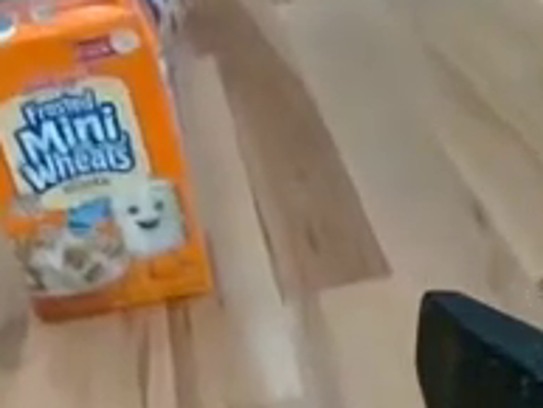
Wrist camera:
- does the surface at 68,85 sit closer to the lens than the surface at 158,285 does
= Yep
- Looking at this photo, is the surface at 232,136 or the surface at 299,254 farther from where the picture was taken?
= surface at 232,136
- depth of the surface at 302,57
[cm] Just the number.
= 52.2
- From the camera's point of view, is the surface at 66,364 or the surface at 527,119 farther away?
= surface at 527,119
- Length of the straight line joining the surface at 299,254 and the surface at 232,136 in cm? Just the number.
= 10.7
